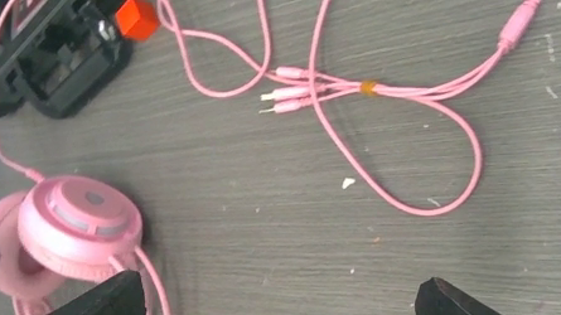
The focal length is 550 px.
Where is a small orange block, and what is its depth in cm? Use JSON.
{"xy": [138, 20], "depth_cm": 47.8}
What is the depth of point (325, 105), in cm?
40.3
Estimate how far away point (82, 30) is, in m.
0.533
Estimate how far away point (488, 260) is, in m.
0.340
